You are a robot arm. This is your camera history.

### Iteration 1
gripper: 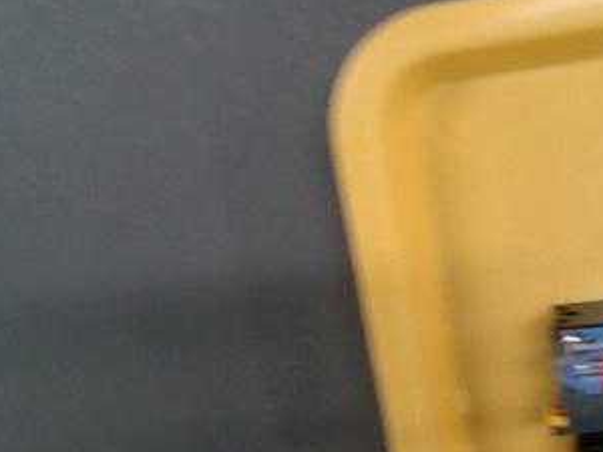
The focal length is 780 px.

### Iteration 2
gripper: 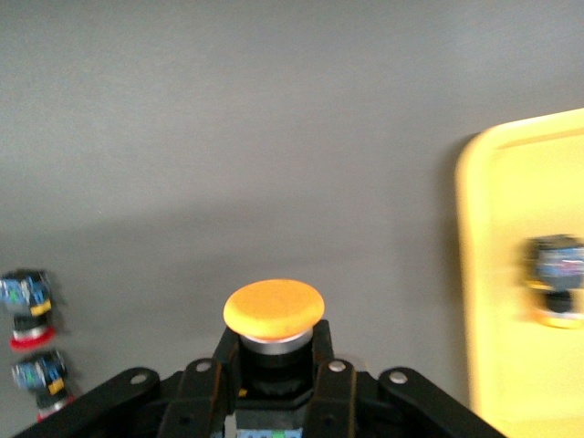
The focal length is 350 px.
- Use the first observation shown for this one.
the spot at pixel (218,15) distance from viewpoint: 29cm.
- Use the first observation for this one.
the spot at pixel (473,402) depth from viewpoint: 29cm.
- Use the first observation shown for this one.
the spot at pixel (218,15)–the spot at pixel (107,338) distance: 13cm.
